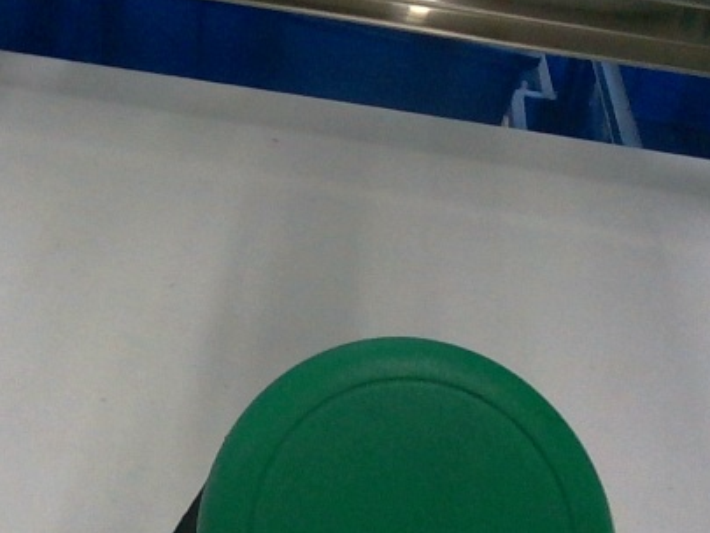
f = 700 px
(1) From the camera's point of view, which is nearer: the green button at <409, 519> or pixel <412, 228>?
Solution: The green button at <409, 519>.
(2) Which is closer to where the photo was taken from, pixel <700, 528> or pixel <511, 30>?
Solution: Pixel <700, 528>.
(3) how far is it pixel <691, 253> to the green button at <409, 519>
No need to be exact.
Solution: 38 cm.
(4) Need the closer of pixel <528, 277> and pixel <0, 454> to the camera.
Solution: Pixel <0, 454>.
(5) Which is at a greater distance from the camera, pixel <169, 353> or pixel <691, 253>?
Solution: Pixel <691, 253>.
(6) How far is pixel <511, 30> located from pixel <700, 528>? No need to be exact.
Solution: 24 cm.
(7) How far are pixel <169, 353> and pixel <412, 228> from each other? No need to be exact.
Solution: 14 cm.
